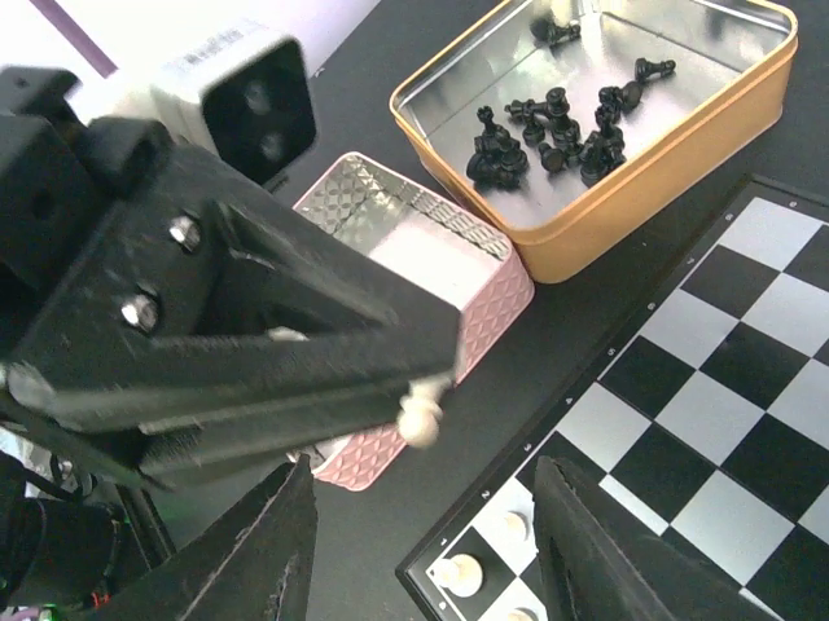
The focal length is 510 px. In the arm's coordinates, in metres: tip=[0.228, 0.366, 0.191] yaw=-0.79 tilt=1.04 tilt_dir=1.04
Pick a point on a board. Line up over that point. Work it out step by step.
Board: pixel (694, 419)
Going straight down, the gripper lands at: (572, 558)
Offset right in the picture ≈ 0.064 m
Offset up in the picture ≈ 0.055 m
Picture right, in the arm's axes = (cos(yaw), sin(yaw)) = (cos(-0.79), sin(-0.79)) = (0.704, -0.710)
Picture up, in the arm's axes = (-sin(yaw), cos(yaw)) = (0.710, 0.704)
Move = offset right · picture right + offset up · picture up = 0.064 · (0.704, -0.710) + 0.055 · (0.710, 0.704) = (0.084, -0.007) m
Target = tip + move = (0.228, 0.366) + (0.084, -0.007) = (0.312, 0.359) m
Length of the move = √(0.084² + (-0.007)²) = 0.084 m
Lined up before moving (within 0.02 m)? 0.084 ≥ 0.02, so no
